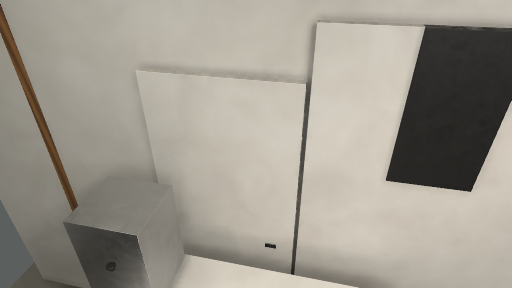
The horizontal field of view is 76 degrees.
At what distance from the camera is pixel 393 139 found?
4.264ft

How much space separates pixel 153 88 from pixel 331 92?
758 millimetres

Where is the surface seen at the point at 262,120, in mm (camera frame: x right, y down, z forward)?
(28, -100, 1389)

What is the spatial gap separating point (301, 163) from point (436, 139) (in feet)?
1.818

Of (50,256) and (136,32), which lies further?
(50,256)

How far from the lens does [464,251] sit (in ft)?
4.942

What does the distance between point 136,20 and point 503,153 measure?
1.514 metres

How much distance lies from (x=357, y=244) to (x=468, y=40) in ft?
3.382

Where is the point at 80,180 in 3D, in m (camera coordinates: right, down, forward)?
(-1.028, 0.214, 1.917)

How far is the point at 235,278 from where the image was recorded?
5.248ft

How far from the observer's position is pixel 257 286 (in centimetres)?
156.2

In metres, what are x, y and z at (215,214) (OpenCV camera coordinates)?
(-0.217, 0.377, 1.751)

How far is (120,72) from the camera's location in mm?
1472

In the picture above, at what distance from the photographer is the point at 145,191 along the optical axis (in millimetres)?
1419

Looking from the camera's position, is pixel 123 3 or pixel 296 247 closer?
pixel 123 3

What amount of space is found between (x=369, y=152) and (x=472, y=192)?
44.9 cm

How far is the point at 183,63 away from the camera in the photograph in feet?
4.523

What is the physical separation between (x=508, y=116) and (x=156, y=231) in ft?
4.584

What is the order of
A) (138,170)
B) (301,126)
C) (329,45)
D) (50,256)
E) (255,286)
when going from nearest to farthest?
(329,45) < (301,126) < (255,286) < (138,170) < (50,256)

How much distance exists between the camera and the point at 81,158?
181.9 centimetres

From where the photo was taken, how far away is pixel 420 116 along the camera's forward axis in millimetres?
1217

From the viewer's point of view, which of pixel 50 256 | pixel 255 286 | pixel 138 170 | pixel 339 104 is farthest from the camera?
pixel 50 256
